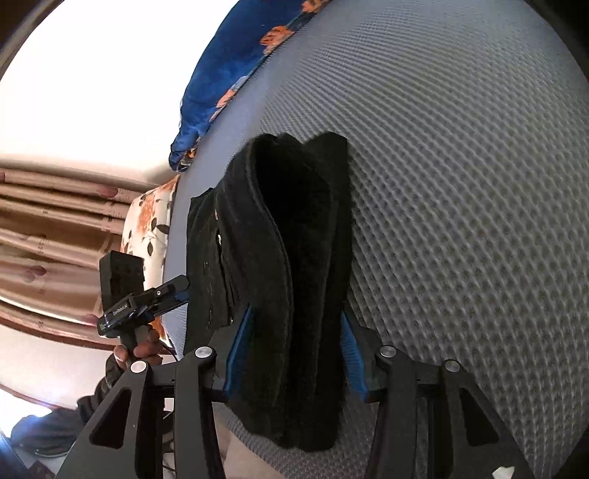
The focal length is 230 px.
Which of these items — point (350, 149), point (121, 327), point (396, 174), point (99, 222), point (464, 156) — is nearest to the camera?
point (464, 156)

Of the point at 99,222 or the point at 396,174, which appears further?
the point at 99,222

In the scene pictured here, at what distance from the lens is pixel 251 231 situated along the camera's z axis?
114 mm

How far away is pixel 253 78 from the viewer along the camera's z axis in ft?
1.07

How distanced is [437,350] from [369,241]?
6.4cm

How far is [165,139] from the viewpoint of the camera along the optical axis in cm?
70.5

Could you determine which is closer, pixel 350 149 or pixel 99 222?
pixel 350 149

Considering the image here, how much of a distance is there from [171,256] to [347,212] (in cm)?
65.5

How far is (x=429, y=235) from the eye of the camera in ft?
0.29

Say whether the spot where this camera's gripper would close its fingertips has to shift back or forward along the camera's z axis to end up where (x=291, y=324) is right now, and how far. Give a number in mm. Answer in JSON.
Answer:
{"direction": "back", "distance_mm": 26}

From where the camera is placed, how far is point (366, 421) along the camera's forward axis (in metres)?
0.09

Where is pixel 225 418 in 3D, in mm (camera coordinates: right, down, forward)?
(-79, 198, 204)

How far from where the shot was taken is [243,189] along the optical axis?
0.11 meters

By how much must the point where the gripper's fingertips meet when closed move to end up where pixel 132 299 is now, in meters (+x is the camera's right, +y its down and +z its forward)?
(-0.163, 0.013, 0.053)

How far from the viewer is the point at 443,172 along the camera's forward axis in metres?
0.08

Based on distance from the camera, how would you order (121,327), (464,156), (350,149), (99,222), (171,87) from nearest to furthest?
(464,156)
(350,149)
(121,327)
(171,87)
(99,222)

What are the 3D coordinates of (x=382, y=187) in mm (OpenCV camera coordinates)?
(48, -34, 112)

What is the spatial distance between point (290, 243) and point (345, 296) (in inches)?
1.60

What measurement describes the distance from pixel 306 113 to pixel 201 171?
1.226 feet

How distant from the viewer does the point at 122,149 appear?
697mm

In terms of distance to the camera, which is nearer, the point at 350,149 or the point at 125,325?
the point at 350,149

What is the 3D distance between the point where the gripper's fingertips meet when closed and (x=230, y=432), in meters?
0.20

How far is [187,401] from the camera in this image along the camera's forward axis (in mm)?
50

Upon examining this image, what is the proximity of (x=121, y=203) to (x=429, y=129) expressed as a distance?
136.7cm

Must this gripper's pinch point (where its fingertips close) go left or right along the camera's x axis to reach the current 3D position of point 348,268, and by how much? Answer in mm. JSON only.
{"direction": "right", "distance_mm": 28}

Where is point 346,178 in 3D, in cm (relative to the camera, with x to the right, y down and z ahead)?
(3.2, -4.2, 12.8)

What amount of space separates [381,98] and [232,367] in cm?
16.6
